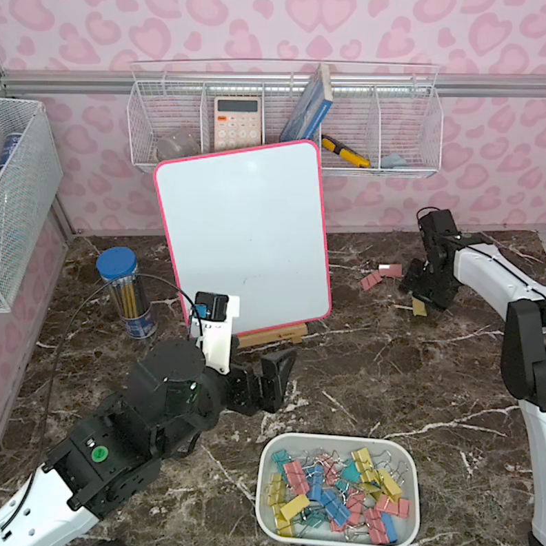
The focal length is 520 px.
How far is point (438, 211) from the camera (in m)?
0.915
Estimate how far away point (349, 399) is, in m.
0.959
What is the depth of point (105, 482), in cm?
46.5
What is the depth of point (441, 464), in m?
0.877
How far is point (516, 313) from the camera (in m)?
0.627
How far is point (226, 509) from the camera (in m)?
0.835
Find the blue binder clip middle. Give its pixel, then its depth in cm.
(334, 506), 78.9 cm
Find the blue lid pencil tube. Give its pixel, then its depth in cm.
(118, 266), 90.7 cm
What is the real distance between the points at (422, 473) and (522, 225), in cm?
70.4
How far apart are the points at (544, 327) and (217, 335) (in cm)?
42.3
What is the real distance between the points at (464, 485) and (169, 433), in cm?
56.3
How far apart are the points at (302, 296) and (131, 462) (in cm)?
55.7
